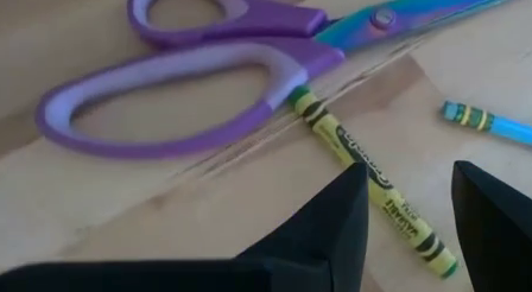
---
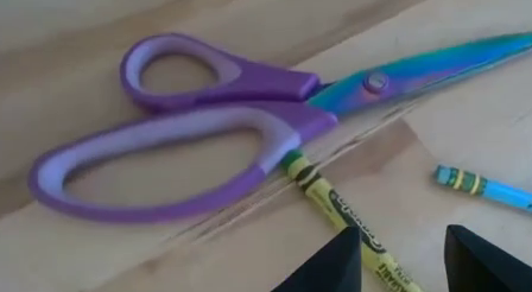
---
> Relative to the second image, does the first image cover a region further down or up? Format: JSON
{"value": "down"}
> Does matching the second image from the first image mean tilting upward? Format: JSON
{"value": "yes"}
